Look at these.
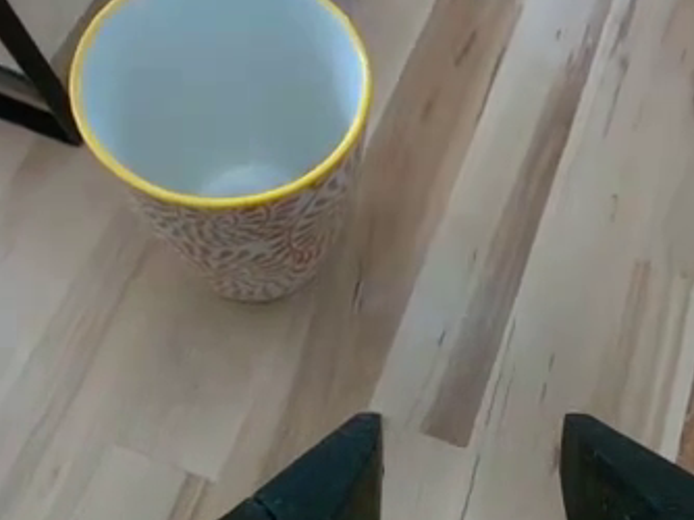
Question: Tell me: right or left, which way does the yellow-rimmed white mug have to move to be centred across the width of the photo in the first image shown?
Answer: right

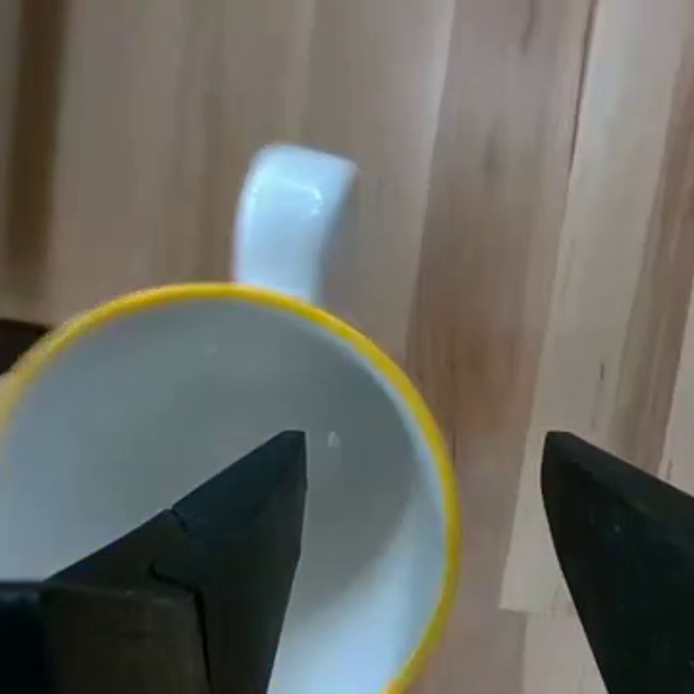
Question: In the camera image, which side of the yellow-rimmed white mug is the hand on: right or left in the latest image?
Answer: right

